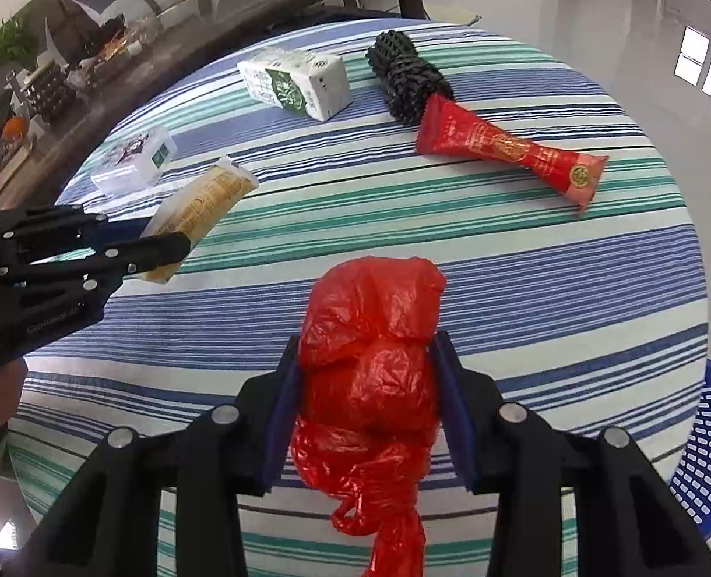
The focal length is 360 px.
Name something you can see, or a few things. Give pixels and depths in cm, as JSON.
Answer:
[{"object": "red bag", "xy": [371, 376], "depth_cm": 10.3}]

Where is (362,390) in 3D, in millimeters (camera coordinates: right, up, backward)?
(2, -30, -101)

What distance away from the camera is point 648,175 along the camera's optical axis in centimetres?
18.5

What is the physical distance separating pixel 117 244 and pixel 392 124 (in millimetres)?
212

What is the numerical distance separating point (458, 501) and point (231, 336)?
14.7cm

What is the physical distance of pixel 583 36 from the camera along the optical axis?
1.133 meters

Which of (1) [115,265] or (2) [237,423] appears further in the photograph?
(1) [115,265]

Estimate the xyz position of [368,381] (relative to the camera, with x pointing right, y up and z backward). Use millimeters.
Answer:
(4, -27, -102)

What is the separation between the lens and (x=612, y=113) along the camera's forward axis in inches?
8.72

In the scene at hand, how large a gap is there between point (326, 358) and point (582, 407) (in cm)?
12.3

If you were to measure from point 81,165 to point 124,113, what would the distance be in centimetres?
10.1

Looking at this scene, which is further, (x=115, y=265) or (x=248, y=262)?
(x=248, y=262)

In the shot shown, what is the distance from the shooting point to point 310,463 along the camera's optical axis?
10.3cm

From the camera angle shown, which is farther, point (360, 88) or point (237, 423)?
point (360, 88)

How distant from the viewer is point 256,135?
0.956 ft

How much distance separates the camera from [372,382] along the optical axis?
101 millimetres

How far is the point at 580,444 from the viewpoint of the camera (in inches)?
2.67

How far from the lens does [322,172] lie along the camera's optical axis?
24.6 cm
